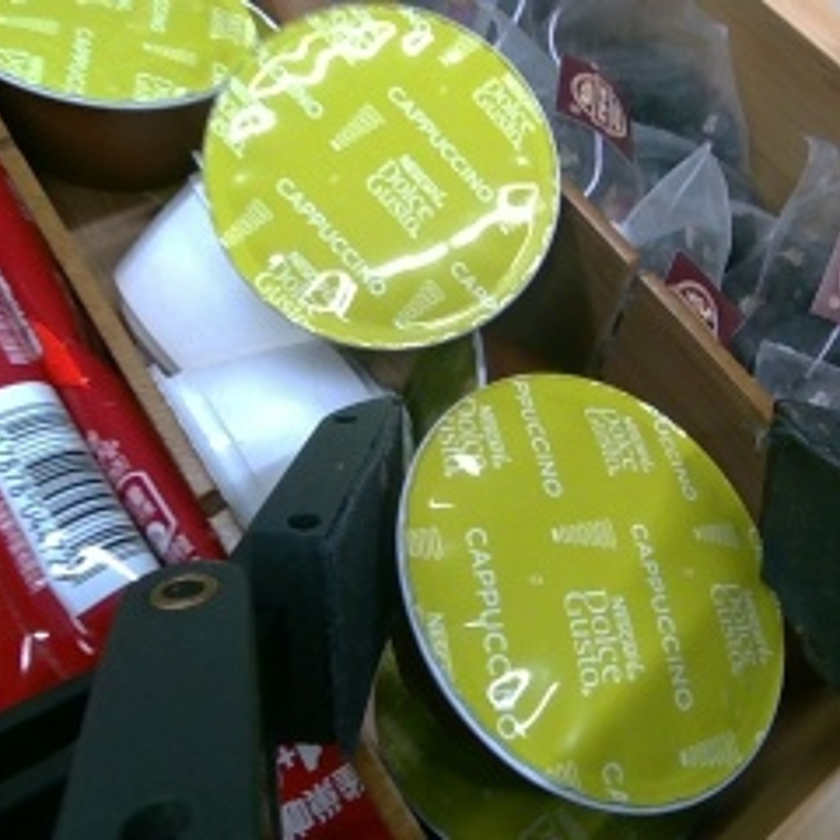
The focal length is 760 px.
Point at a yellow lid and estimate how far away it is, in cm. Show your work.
Location: (379, 162)
Edges: (261, 56), (506, 301)
Span in the image = sqrt((506 - 261)^2 + (301 - 56)^2) = 346 px
Physical span ≈ 5.2 cm
Depth = focal length * physical span / span in the image = 760 * 5.2 / 346 = 11.4 cm
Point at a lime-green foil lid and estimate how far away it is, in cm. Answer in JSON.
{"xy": [92, 50], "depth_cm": 12.9}
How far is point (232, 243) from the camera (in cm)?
11.0
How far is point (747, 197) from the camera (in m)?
0.169
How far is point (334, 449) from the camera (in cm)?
8.6
